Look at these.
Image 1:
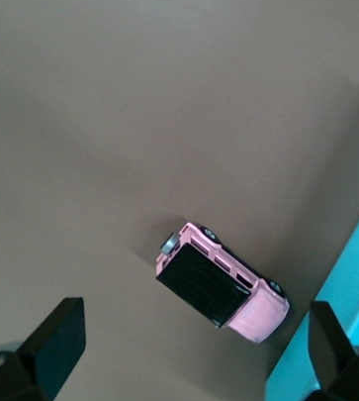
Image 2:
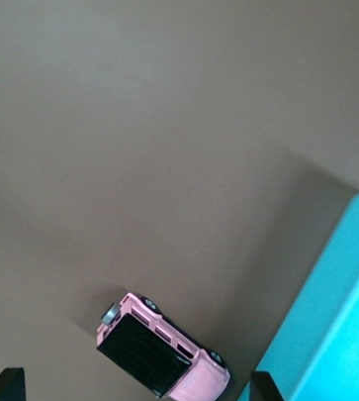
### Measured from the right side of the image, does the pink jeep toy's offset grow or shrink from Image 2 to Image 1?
shrink

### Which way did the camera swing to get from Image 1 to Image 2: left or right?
right

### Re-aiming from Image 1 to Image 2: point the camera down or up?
up

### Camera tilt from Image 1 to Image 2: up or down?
up

